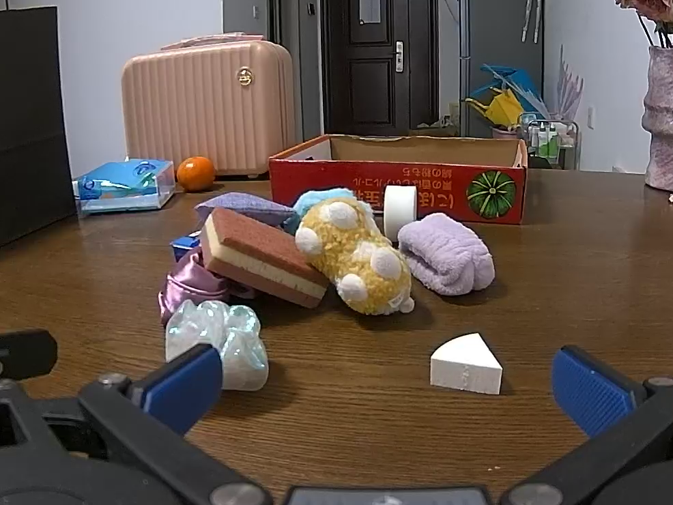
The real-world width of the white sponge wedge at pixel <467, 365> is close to 0.043 m.
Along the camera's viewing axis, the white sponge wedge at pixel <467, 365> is 0.293 m out.
